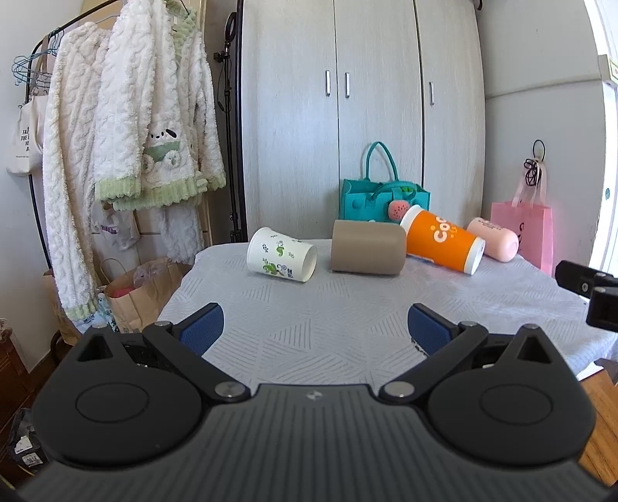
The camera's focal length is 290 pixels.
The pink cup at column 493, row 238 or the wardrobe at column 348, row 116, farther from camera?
wardrobe

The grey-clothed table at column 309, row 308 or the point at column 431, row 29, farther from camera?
point at column 431, row 29

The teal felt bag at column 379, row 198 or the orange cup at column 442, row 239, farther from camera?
teal felt bag

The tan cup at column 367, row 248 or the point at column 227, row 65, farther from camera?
point at column 227, row 65

